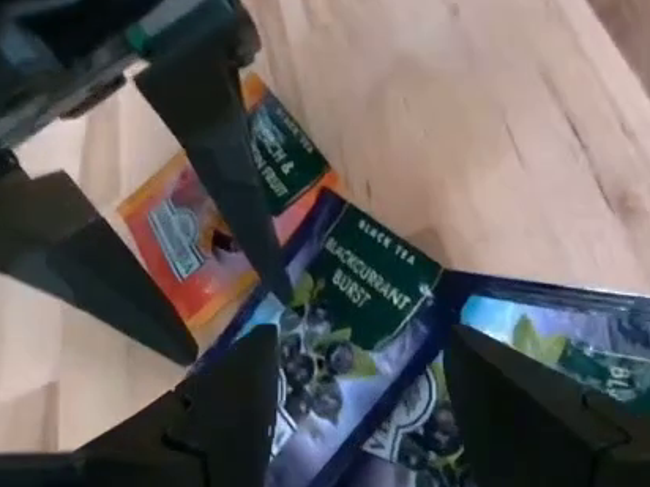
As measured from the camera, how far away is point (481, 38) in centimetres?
15.0

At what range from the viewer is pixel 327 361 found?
0.448 ft

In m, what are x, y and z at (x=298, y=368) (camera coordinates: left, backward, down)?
(0.007, -0.140, 0.034)

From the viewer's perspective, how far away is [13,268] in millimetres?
133

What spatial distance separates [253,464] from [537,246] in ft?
0.273

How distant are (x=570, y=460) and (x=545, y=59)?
111 mm

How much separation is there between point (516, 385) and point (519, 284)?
5.1cm

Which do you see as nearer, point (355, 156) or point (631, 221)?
point (631, 221)

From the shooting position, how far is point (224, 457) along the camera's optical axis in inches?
2.56

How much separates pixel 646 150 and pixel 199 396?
0.111 m

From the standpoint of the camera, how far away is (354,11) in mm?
181

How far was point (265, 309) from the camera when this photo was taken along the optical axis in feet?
0.506

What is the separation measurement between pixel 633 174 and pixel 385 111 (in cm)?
7.2

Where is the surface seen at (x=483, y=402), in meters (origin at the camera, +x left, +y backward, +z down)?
(-0.027, -0.085, 0.027)

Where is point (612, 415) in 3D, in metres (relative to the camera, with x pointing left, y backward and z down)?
(-0.037, -0.065, 0.022)

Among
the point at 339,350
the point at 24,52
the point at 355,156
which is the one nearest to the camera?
the point at 24,52

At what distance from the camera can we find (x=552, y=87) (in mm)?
134

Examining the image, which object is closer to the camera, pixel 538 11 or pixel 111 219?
pixel 538 11

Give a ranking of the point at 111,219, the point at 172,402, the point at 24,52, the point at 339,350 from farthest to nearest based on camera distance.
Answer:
the point at 111,219 → the point at 339,350 → the point at 24,52 → the point at 172,402

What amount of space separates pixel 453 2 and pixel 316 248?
0.288 feet

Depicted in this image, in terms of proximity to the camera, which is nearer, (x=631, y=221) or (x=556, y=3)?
(x=631, y=221)

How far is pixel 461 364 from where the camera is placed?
3.70 inches

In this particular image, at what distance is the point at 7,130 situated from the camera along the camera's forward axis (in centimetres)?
12.8
